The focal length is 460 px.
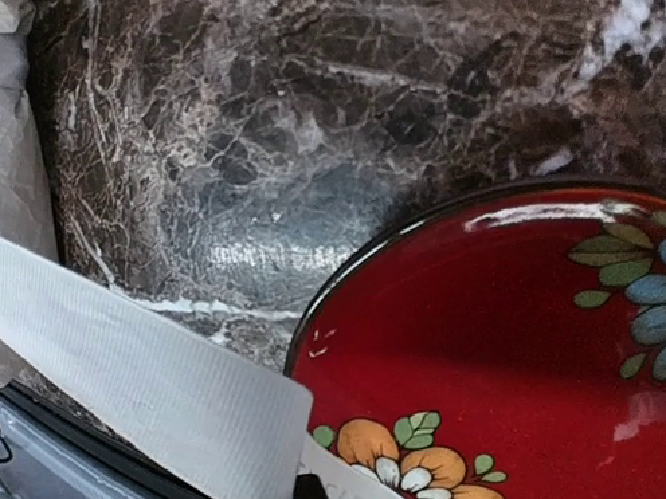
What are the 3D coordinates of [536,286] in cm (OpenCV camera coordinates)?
(4.6, 0.8, 9.7)

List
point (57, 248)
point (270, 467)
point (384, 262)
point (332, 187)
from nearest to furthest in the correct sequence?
1. point (270, 467)
2. point (384, 262)
3. point (332, 187)
4. point (57, 248)

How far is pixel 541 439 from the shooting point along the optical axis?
113mm

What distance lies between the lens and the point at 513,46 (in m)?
0.09

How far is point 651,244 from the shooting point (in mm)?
79

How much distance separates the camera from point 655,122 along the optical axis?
0.263 feet

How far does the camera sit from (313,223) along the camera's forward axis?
129 millimetres

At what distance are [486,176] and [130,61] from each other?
0.387 feet

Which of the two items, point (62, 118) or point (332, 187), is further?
point (62, 118)

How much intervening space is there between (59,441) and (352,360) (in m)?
0.34

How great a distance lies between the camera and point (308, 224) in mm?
130

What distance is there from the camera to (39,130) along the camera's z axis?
17.3 centimetres

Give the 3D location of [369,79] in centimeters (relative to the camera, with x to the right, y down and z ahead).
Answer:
(0.9, -4.1, 10.6)

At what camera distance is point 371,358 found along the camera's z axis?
12.2cm

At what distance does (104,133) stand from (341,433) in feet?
0.45

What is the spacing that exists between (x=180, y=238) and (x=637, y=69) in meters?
0.14

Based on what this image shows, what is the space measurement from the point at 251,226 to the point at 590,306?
9.7 centimetres

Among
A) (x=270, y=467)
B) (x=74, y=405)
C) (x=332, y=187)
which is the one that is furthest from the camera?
(x=74, y=405)

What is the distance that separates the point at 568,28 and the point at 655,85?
0.02 meters

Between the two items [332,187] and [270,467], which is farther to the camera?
[332,187]

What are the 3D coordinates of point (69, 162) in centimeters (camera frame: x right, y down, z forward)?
(-11.1, -3.8, 17.1)

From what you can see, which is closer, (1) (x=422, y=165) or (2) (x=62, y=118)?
(1) (x=422, y=165)

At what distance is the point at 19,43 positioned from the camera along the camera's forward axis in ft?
0.47
